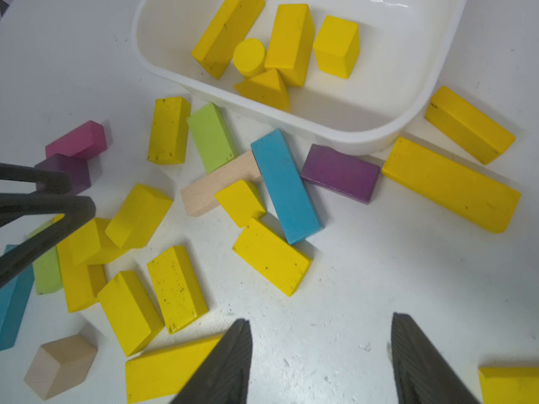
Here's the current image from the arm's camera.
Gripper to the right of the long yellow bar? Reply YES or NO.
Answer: NO
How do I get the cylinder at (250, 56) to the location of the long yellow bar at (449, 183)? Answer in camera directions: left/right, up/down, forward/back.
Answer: 15.3 cm to the right, then 10.3 cm down, then 3.6 cm back
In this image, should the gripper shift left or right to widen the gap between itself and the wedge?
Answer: right
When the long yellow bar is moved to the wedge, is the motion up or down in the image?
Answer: up
